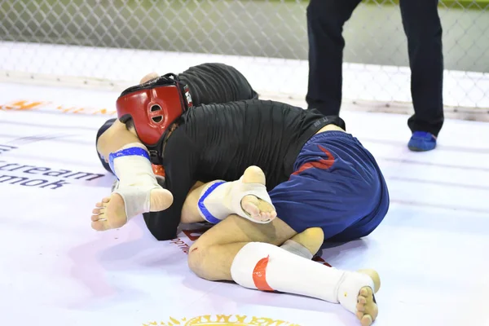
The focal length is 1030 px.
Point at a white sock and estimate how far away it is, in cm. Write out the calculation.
Position in the image: (296, 275)
Endpoints: (234, 260), (372, 289)
Apparent span = sqrt((372 - 234)^2 + (289 - 260)^2) = 141 px
True span: about 40.1 cm
Distance = focal length * true span / apparent span = 1030 * 40.1 / 141 = 292.9 cm
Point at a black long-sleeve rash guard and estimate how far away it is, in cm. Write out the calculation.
Position in the image: (231, 150)
Endpoints: (144, 215), (312, 111)
Apparent span = sqrt((312 - 144)^2 + (215 - 111)^2) = 198 px
True span: about 64.8 cm
Distance = focal length * true span / apparent span = 1030 * 64.8 / 198 = 337.1 cm
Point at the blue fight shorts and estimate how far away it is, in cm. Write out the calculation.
Position in the image: (333, 189)
Endpoints: (270, 193), (386, 186)
Apparent span = sqrt((386 - 270)^2 + (193 - 186)^2) = 116 px
True span: about 36.2 cm
Distance = focal length * true span / apparent span = 1030 * 36.2 / 116 = 321.4 cm
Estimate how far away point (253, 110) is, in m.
3.440
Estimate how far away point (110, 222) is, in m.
3.025
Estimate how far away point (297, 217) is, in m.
3.134
